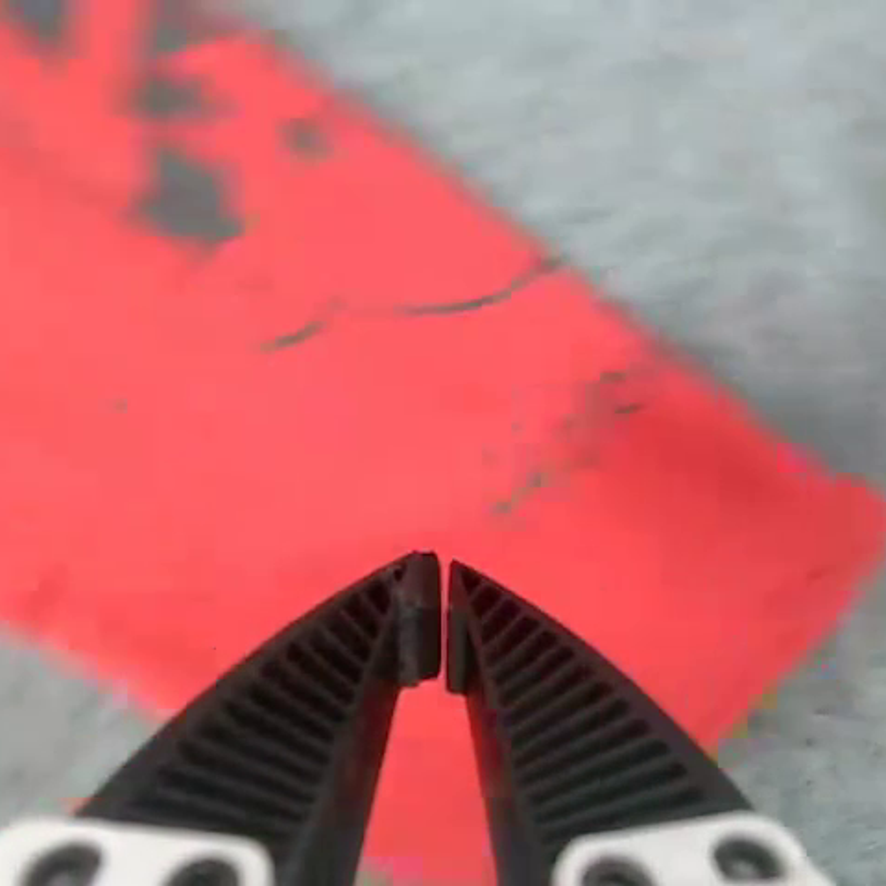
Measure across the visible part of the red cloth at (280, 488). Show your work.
True size ~ 14.6 cm
Endpoints: (165, 709), (444, 176)
Size in the image = sqrt((444 - 165)**2 + (709 - 176)**2) = 602 px
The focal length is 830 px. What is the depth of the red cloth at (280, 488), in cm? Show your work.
Depth = focal length * true size / size in the image = 830 * 14.6 / 602 = 20.1 cm
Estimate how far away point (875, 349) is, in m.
0.197
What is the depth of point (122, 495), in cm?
19.1
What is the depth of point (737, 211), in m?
0.184
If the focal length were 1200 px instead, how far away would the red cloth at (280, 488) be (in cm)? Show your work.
Depth = focal length * true size / size in the image = 1200 * 14.6 / 602 = 29.1 cm
